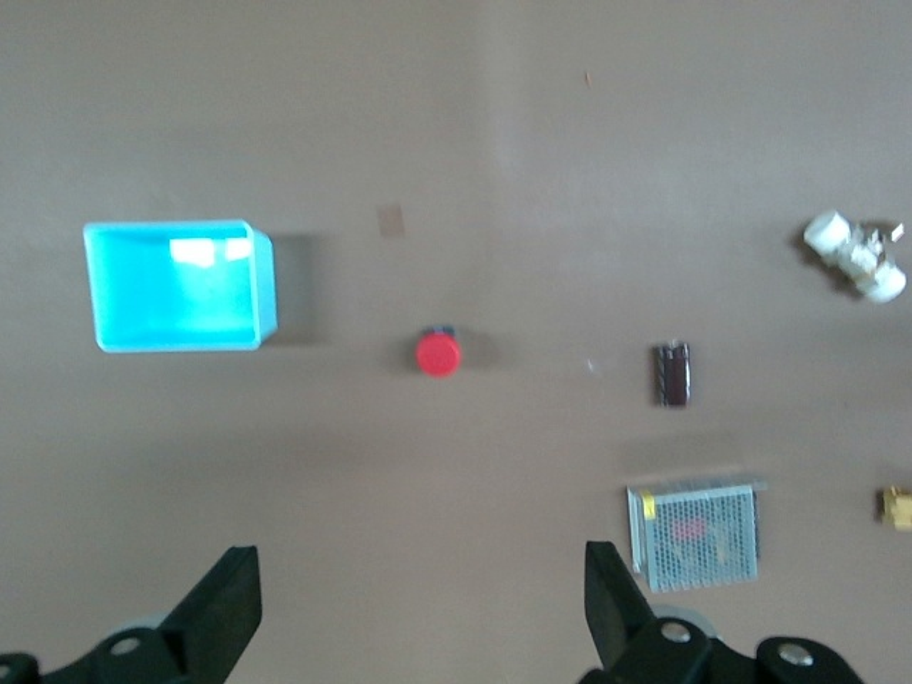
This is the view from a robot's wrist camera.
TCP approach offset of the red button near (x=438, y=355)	32.4cm
